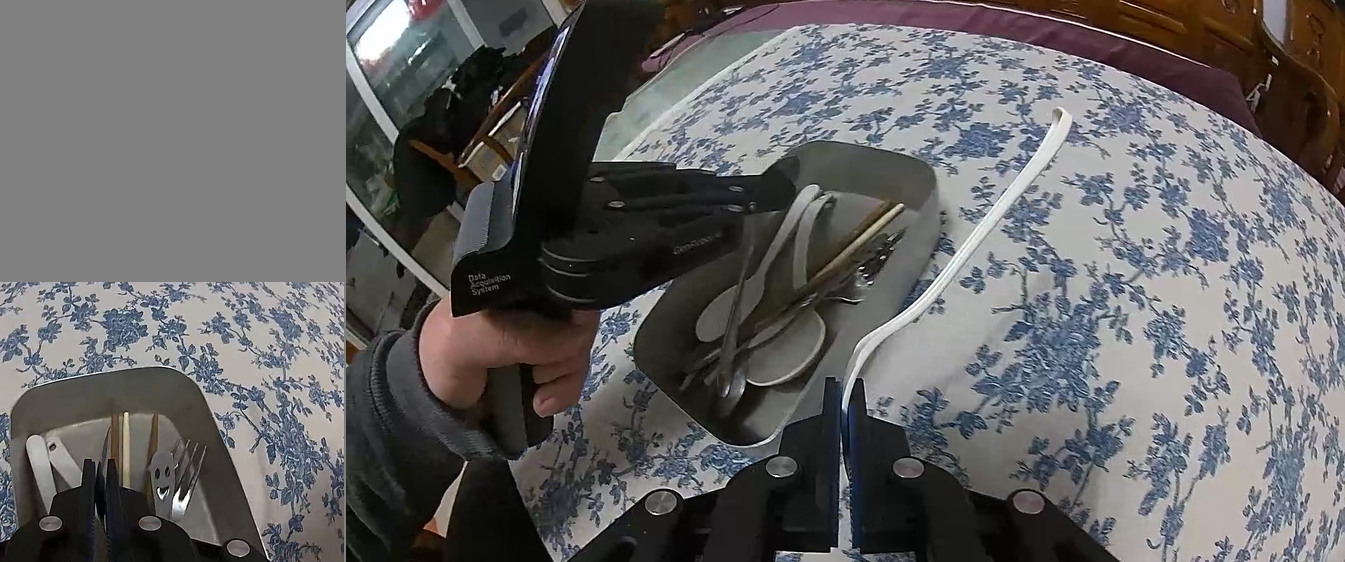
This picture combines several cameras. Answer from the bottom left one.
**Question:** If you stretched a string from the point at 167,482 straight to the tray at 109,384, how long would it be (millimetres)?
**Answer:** ~77 mm.

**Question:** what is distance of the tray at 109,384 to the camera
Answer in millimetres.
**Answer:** ~187 mm.

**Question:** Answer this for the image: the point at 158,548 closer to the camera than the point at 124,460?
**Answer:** Yes.

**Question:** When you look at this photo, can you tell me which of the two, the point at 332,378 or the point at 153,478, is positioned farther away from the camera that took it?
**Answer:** The point at 332,378.

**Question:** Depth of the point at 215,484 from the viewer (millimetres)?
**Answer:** ~187 mm.

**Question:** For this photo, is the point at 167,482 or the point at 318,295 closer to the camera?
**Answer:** The point at 167,482.

